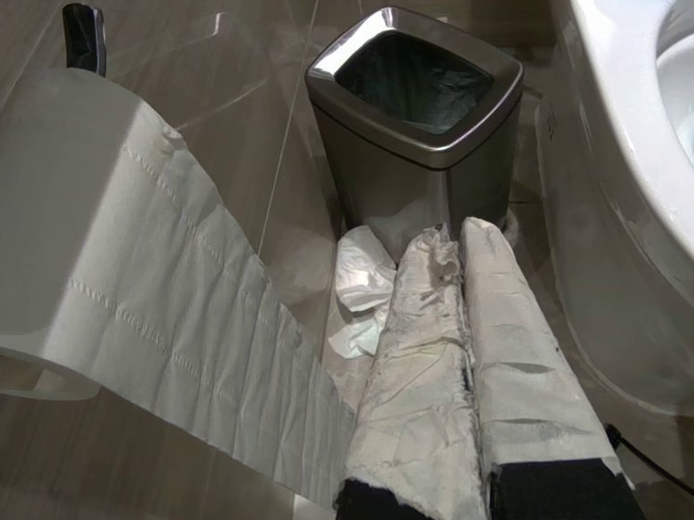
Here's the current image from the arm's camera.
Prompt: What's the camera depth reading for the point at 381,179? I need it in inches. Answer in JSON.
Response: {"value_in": 27.7}

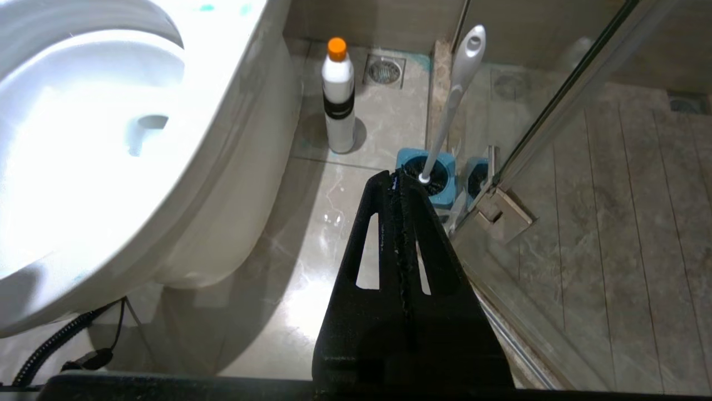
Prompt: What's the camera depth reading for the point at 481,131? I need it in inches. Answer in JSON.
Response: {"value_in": 18.9}

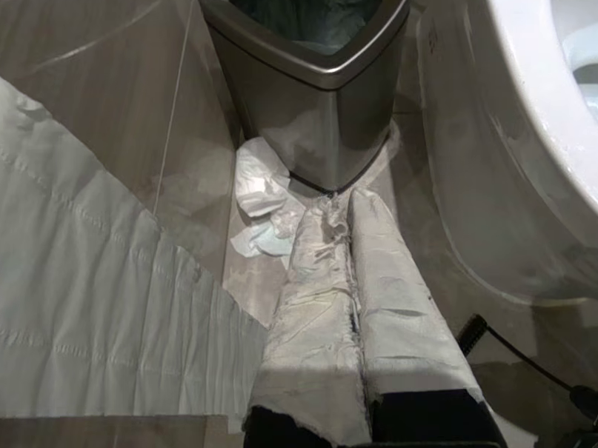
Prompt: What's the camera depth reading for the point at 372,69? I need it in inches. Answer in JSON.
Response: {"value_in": 22.3}

